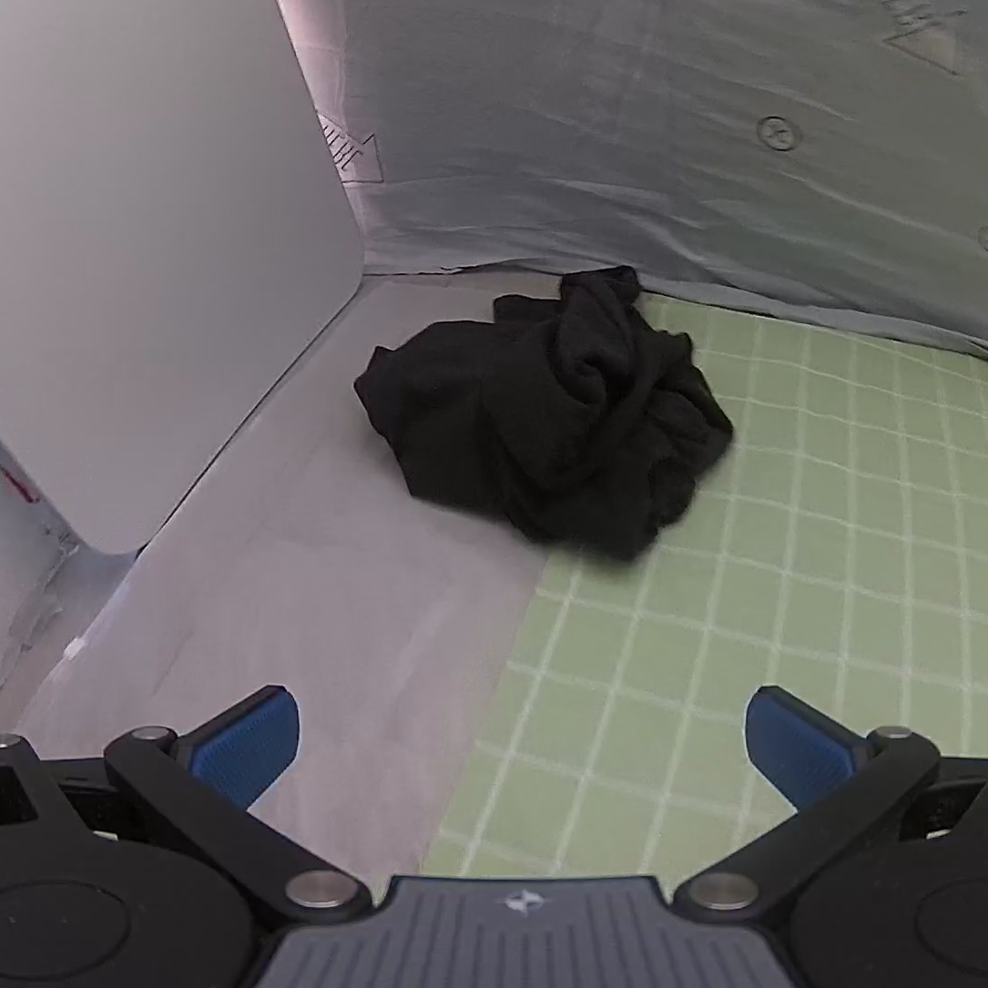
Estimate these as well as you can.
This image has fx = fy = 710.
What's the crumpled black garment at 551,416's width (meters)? 0.201 m or so.
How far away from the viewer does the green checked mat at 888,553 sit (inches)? Approximately 15.2 in.
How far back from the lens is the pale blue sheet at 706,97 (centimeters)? It's roughly 43.4 cm from the lens.
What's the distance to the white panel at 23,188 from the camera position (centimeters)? It's roughly 31.4 cm from the lens.
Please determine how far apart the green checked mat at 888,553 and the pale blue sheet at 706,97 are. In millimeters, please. roughly 345 mm
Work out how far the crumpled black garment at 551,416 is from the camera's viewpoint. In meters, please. I'd estimate 0.386 m.
